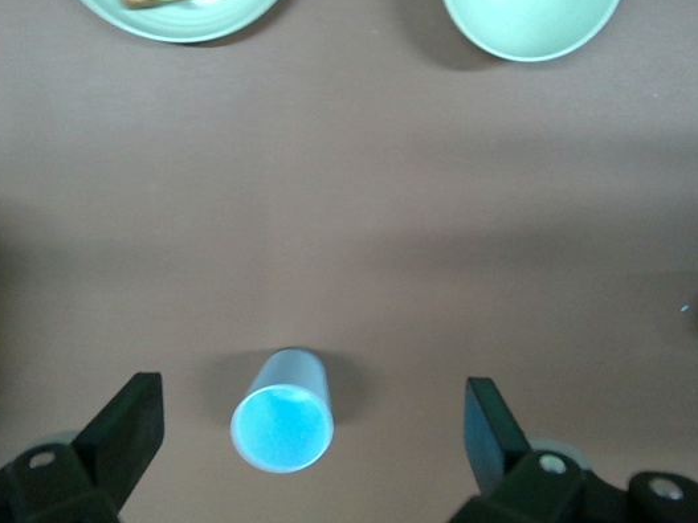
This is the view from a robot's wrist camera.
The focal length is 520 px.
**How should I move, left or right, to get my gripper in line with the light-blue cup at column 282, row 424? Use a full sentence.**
The light-blue cup at column 282, row 424 is positioned to the gripper's left.

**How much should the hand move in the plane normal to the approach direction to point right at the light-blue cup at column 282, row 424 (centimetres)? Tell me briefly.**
Shift 4.7 cm to the left and 15.0 cm down.

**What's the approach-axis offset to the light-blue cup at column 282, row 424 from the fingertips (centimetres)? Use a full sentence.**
The gripper's remaining advance to be level with the light-blue cup at column 282, row 424 is 27.3 cm.

